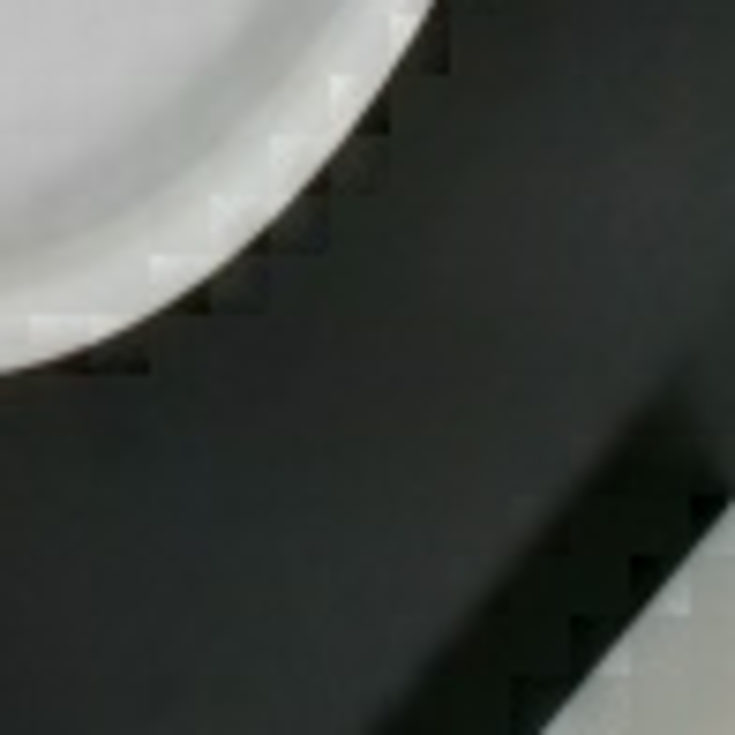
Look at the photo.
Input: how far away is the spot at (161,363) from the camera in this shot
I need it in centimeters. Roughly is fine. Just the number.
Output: 19
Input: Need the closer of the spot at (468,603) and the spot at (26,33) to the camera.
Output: spot at (26,33)
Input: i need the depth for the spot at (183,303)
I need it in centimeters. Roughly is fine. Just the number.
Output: 19
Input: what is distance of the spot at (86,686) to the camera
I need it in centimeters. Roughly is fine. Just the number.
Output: 20
